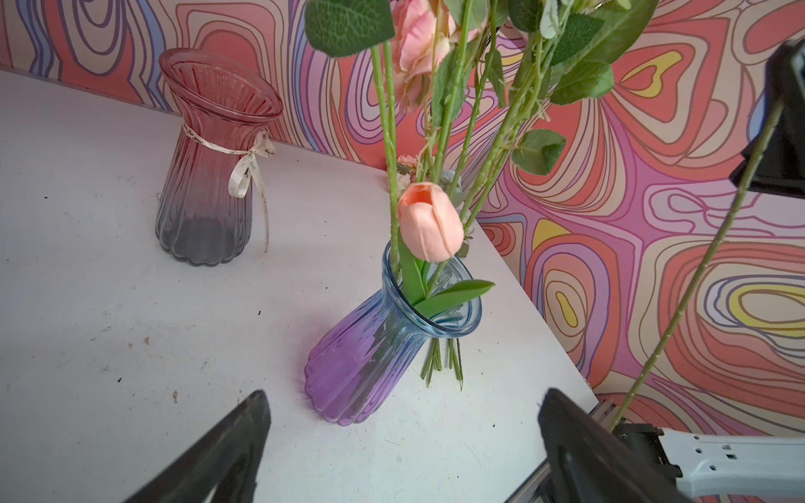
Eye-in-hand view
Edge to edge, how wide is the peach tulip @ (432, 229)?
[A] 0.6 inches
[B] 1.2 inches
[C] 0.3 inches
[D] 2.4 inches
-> B
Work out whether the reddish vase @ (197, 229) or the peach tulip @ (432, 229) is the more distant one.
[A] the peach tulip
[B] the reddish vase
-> B
